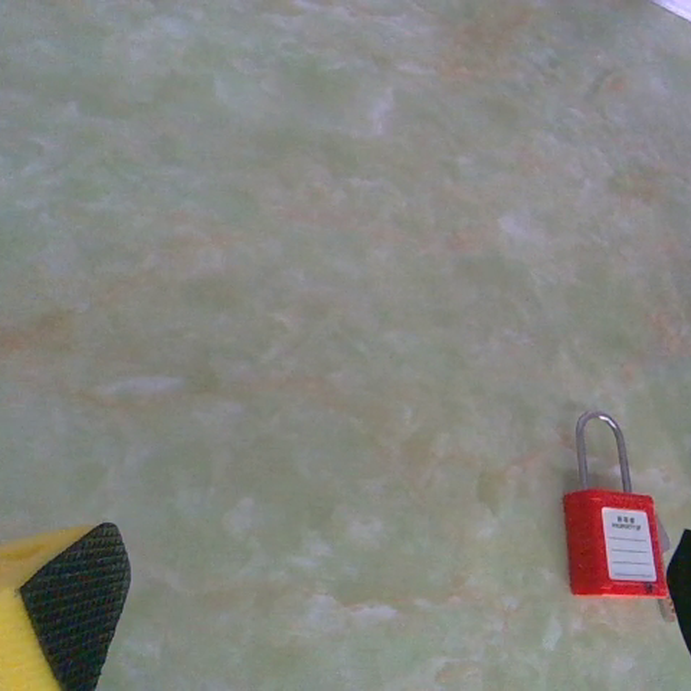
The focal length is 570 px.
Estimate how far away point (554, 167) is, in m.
0.368
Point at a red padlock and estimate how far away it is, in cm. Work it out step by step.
Pixel: (612, 526)
Opposite edges: (565, 510), (653, 502)
Apparent size = sqrt((653 - 565)^2 + (510 - 502)^2) = 88 px
Actual size: about 4.2 cm
Distance from the camera = focal length * actual size / apparent size = 570 * 4.2 / 88 = 27.2 cm
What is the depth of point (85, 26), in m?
0.265
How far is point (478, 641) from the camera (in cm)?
22.9
